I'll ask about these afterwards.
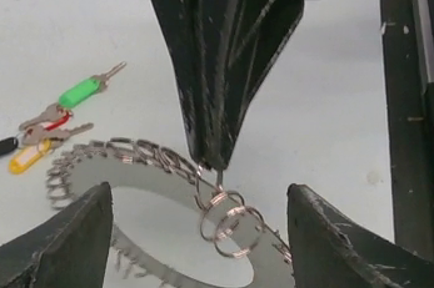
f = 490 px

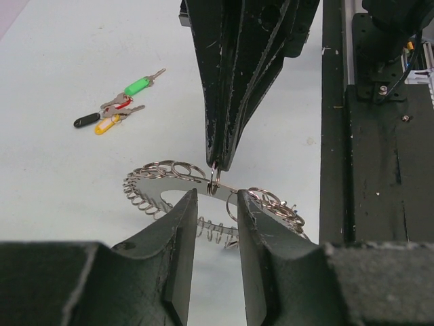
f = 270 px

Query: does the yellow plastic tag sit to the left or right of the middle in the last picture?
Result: Left.
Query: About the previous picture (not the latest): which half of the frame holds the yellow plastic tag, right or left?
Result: Left.
